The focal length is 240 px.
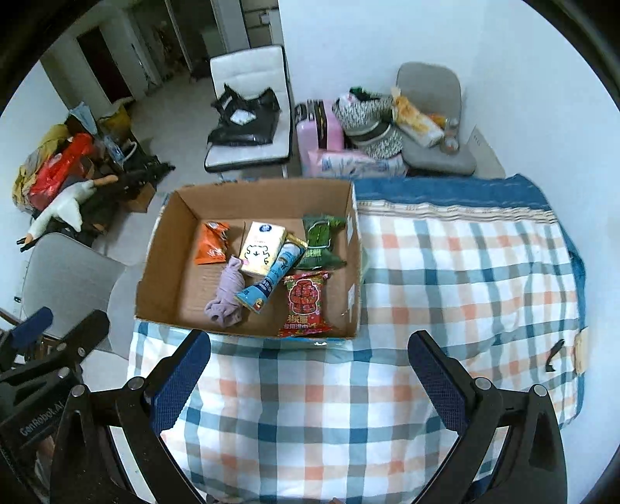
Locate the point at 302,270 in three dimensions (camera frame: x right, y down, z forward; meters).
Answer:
(-0.011, 0.013, 0.418)

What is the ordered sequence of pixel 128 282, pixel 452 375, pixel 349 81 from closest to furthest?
pixel 452 375, pixel 128 282, pixel 349 81

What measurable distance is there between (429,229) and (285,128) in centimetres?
94.6

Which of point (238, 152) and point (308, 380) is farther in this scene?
point (238, 152)

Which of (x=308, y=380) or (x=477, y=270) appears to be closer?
(x=308, y=380)

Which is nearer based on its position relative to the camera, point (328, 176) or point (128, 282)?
point (128, 282)

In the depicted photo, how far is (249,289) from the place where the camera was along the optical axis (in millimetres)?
342

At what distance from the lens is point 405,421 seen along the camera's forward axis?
0.31 meters

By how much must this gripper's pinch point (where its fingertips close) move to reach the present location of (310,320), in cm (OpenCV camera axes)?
(0.3, 5.1, 22.7)

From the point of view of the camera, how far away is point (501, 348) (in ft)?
1.09

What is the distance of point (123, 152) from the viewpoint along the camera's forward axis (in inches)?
56.72

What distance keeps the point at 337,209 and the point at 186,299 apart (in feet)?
1.10

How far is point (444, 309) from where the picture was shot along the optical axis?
37.8cm

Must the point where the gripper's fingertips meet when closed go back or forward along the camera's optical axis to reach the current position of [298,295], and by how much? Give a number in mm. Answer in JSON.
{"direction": "forward", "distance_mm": 247}

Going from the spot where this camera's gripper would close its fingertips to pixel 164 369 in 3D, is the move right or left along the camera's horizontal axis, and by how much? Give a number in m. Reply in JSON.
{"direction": "left", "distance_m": 0.057}

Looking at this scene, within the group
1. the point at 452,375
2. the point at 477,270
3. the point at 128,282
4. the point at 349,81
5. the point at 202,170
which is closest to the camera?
the point at 452,375

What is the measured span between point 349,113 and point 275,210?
753 mm

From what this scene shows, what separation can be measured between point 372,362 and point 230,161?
3.369ft

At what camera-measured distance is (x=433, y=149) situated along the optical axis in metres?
0.96

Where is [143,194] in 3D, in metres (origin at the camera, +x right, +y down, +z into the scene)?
(-1.259, -0.523, 1.454)

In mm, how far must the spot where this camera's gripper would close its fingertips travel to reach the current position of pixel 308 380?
260

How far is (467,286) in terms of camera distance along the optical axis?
39.0 centimetres

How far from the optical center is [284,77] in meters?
0.95

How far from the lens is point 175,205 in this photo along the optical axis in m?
0.40

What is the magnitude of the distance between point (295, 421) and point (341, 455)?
9.8cm

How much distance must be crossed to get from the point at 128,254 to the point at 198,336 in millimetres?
1770

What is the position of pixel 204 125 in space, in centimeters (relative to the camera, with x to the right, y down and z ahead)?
(-102.4, -135.3, 190.9)
